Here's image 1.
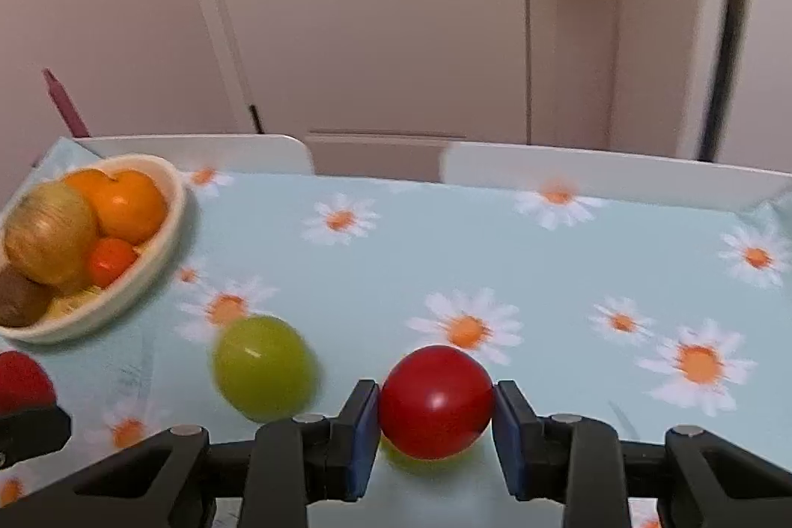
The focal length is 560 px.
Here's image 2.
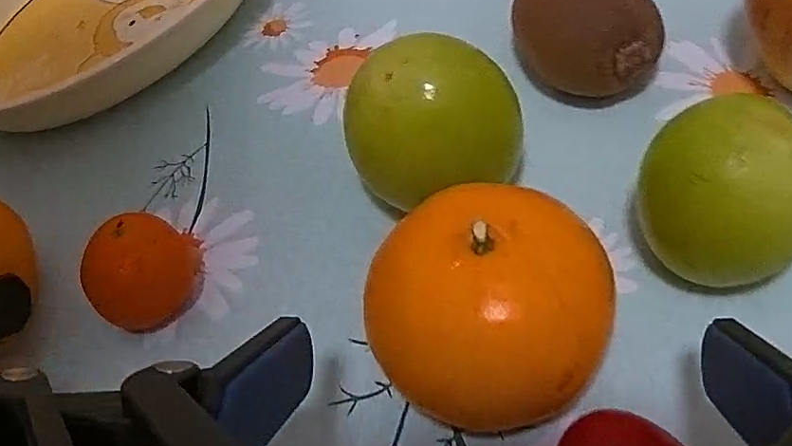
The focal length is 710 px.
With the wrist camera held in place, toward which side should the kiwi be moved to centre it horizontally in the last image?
left
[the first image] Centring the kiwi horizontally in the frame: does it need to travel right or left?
right
